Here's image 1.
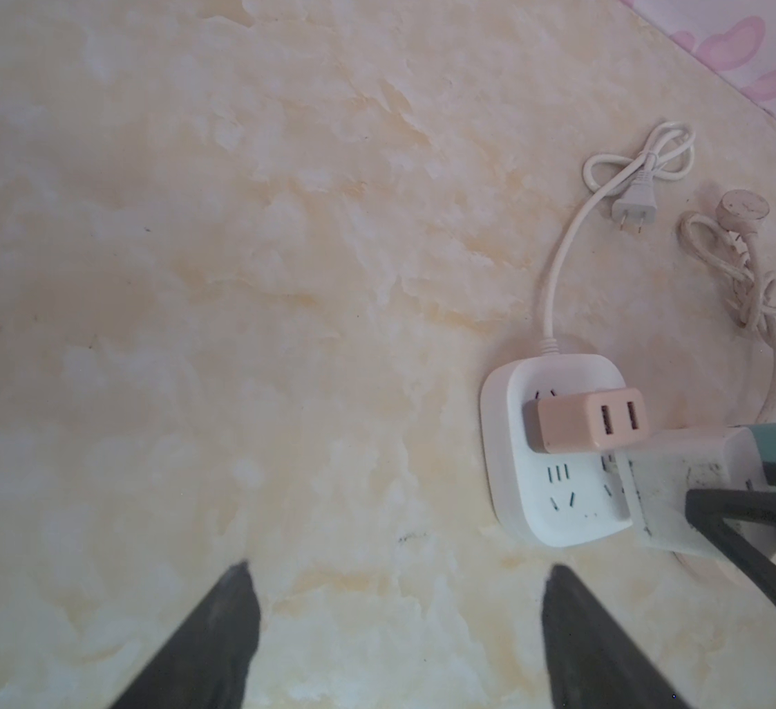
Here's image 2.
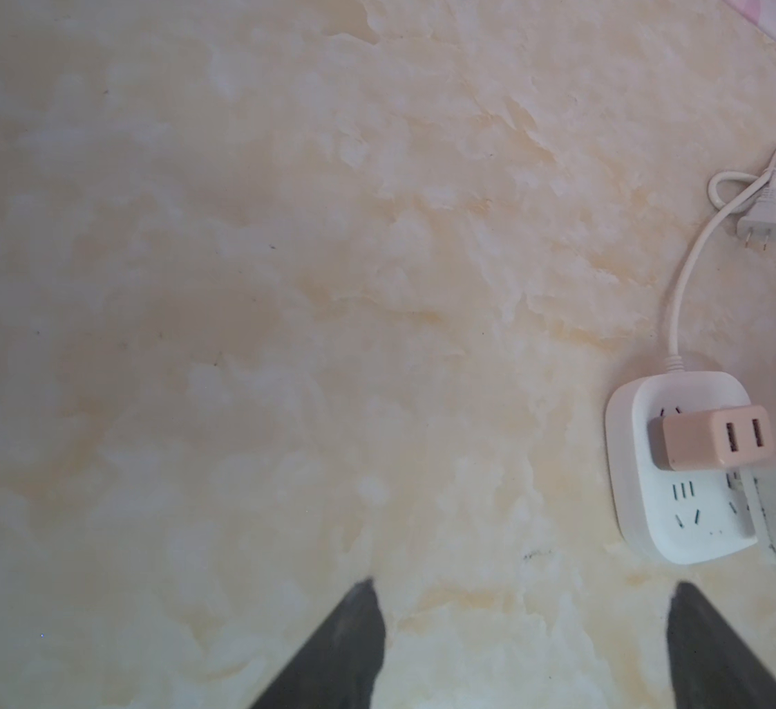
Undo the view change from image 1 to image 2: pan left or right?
right
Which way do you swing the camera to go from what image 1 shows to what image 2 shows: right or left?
left
